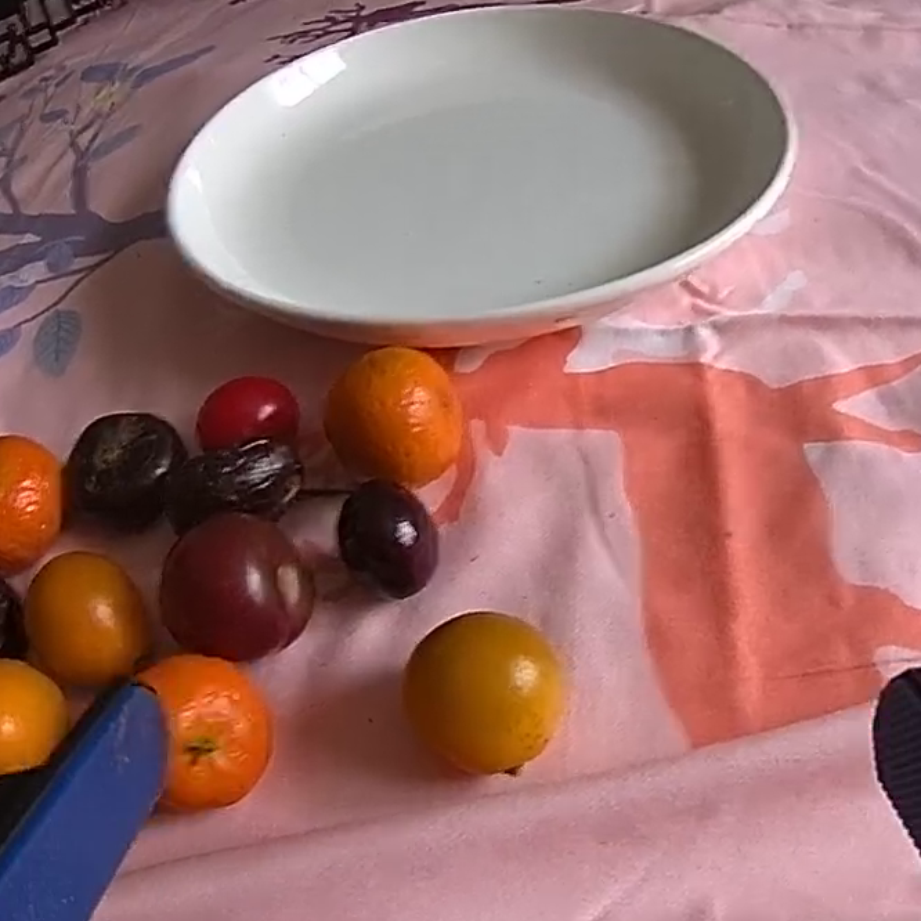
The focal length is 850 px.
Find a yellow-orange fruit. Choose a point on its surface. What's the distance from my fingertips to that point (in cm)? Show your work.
Where the fingertips would meet: pixel (531, 672), depth ≈ 12.9 cm
Yellow-orange fruit: pixel (484, 690), depth ≈ 17.7 cm
Ahead = object depth - fingertip depth = 17.7 - 12.9 = 4.8 cm
Right of the fingertips ≈ -1.0 cm
Down from the fingertips ≈ 1.8 cm
Total distance = sqrt(ahead^2 + right^2 + down^2) = sqrt(4.8^2 + (-1.0)^2 + 1.8^2) = 5.2 cm
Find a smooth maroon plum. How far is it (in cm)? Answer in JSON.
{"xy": [237, 589], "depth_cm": 19.6}
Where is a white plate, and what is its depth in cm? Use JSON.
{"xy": [480, 184], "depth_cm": 34.5}
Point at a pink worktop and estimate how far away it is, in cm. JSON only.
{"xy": [813, 848], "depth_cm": 16.2}
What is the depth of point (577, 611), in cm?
21.8
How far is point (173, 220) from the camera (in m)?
0.30
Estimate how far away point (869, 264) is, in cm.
29.2
